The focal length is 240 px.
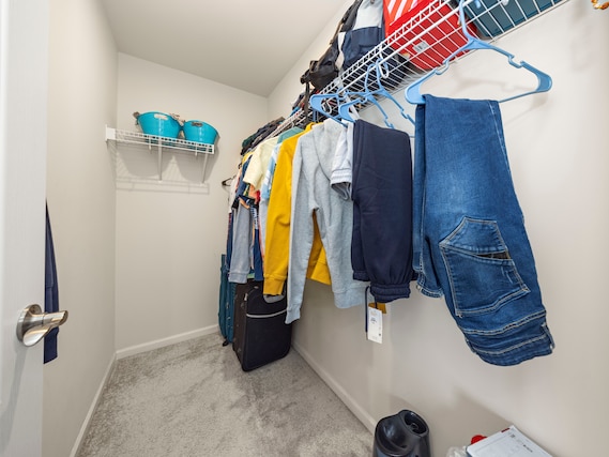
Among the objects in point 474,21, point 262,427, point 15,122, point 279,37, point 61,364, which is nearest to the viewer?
point 15,122

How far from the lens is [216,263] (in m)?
2.47

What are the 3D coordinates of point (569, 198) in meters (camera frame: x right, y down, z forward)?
(0.76, -0.09, 0.63)

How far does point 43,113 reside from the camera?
0.55 metres

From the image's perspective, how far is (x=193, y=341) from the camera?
2285 mm

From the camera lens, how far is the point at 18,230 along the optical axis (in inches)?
18.4

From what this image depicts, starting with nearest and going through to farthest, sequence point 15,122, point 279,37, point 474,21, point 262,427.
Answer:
point 15,122
point 474,21
point 262,427
point 279,37

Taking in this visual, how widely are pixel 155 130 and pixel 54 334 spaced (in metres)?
1.59

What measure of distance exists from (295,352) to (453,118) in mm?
2061

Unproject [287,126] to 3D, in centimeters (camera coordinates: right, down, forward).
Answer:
(-11, -69, 162)

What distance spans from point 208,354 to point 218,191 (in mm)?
1502

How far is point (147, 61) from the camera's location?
212 centimetres

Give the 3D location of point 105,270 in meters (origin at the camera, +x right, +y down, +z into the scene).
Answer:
(-1.40, 0.30, 1.76)

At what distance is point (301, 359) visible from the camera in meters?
1.97

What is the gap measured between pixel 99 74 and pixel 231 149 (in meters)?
1.08

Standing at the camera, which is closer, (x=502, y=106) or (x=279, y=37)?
(x=502, y=106)

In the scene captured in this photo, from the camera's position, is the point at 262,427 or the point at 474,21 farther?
the point at 262,427

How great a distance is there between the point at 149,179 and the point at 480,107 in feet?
7.80

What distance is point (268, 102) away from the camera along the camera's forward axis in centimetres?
264

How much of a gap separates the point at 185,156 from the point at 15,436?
2171 mm

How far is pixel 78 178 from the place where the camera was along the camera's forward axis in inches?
49.6

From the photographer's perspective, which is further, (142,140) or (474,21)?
(142,140)

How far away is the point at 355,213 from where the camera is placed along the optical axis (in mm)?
809
